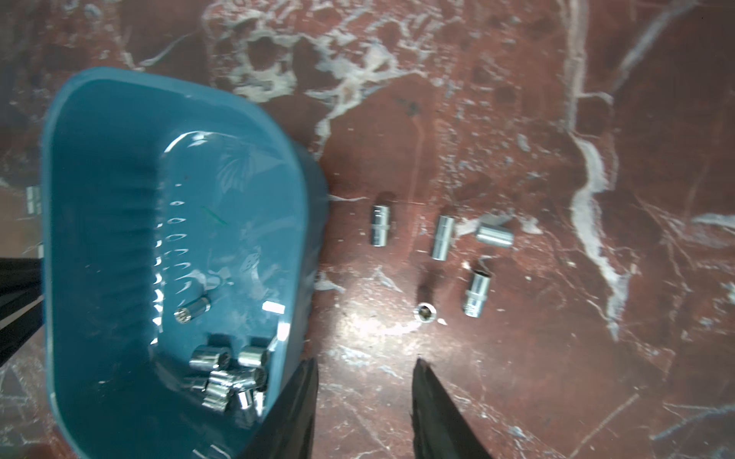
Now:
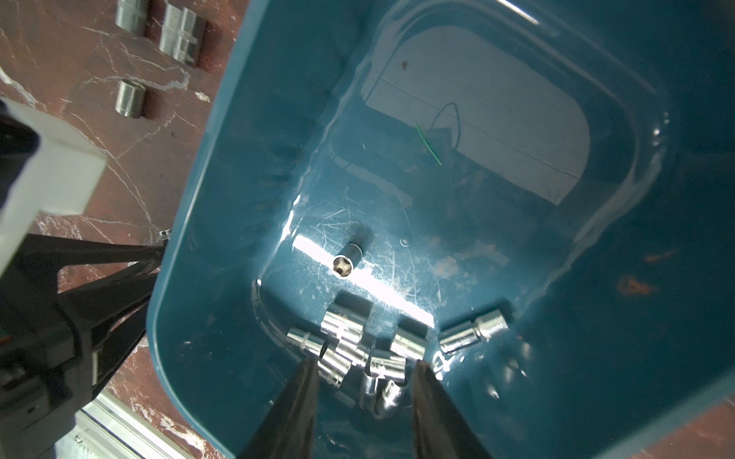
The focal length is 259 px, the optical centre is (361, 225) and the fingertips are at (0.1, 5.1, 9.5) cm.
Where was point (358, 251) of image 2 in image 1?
[206, 301]
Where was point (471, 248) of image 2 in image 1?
[266, 271]
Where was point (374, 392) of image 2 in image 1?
[247, 405]
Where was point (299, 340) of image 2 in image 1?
[190, 383]
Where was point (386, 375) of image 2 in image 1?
[244, 386]
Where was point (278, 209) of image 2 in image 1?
[147, 291]
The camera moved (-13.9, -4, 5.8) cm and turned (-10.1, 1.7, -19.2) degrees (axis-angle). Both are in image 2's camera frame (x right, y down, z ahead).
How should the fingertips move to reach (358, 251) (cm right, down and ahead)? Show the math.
Same point in image 1: (206, 301)
Lens distortion: small
With the camera's turn undone = (206, 301) rotated by (10.1, -1.7, 19.2) degrees = (189, 199)
Shift in x = 189 - 358 = -169 px
Pixels from centre = 189 - 361 = -172 px
Depth = (focal length * move right - pixels from centre * move ahead) / shift = (259 * (-13.9) - (-172) * 5.8) / (-169) = (-3600.1 - (-997.6)) / (-169) = -2602.5 / (-169) = 15.4 cm
Right of the camera = (x - centre x) * depth / focal length = (358 - 361) * 15.4 / 259 = -0.2 cm
Down from the camera = (y - centre y) * depth / focal length = (251 - 225) * 15.4 / 259 = 1.5 cm
Offset = (right, down, depth) - fingertips = (-0.2, 1.5, 15.4) - (0.1, 5.1, 9.5) = (-0.3, -3.6, 5.9) cm
Between the fingers? no
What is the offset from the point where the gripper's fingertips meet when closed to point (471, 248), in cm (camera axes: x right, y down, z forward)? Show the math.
Same point in image 1: (266, 271)
Lens distortion: small
With the camera's turn undone = (266, 271) rotated by (10.1, -1.7, 19.2) degrees = (255, 191)
Shift in x = 255 - 471 = -216 px
Pixels from centre = 255 - 361 = -106 px
Depth = (focal length * move right - pixels from centre * move ahead) / shift = (259 * (-13.9) - (-106) * 5.8) / (-216) = (-3600.1 - (-614.8)) / (-216) = -2985.3 / (-216) = 13.8 cm
Right of the camera = (x - centre x) * depth / focal length = (471 - 361) * 13.8 / 259 = 5.9 cm
Down from the camera = (y - centre y) * depth / focal length = (248 - 225) * 13.8 / 259 = 1.2 cm
Offset = (right, down, depth) - fingertips = (5.9, 1.2, 13.8) - (0.1, 5.1, 9.5) = (5.8, -3.9, 4.3) cm
Between the fingers? no
